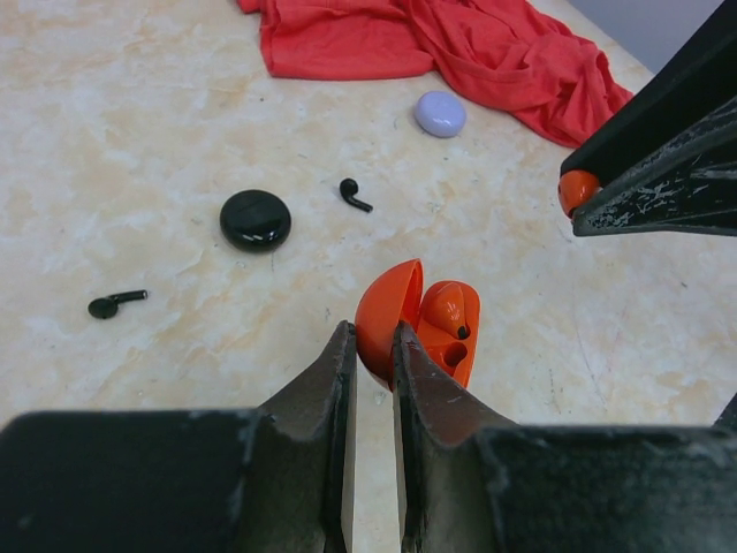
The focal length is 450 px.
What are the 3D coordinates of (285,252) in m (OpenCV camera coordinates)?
(-0.064, -0.017, 0.324)

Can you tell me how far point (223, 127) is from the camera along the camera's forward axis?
14.50 inches

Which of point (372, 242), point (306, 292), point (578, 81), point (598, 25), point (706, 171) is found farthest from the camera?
point (598, 25)

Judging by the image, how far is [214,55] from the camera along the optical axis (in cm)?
40.8

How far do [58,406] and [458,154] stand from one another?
1.184 ft

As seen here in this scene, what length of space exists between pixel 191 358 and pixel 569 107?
417 mm

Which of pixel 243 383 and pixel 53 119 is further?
pixel 53 119

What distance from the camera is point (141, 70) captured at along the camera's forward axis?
37.7cm

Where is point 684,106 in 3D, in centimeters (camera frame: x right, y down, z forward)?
(9.4, -5.1, 13.4)

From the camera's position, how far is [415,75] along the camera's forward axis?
466 millimetres

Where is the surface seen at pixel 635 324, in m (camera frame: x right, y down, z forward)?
(0.218, 0.039, 0.373)

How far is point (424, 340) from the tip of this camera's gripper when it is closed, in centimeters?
1.6

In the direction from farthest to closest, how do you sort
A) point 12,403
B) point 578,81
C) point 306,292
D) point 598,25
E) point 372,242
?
point 598,25, point 578,81, point 372,242, point 306,292, point 12,403

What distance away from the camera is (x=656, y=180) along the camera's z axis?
0.423 feet

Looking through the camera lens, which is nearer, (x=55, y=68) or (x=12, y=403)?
(x=12, y=403)

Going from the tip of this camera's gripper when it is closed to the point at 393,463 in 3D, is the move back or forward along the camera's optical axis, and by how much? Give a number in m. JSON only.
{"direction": "forward", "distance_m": 0.122}

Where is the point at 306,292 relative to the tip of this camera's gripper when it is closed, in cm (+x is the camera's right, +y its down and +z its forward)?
(-4.8, -0.9, 16.4)

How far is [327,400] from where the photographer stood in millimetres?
86

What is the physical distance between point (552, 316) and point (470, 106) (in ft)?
0.780

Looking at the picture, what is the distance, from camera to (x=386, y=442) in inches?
10.87

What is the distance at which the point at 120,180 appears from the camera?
0.320 m

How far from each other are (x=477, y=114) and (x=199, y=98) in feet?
0.876

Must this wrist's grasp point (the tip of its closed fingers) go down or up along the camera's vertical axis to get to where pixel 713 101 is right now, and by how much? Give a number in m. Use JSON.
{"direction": "up", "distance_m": 0.071}

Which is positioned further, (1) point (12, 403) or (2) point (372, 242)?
(2) point (372, 242)

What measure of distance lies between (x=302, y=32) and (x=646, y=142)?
1.255 feet

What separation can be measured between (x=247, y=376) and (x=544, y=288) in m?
0.242

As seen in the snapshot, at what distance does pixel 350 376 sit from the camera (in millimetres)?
104
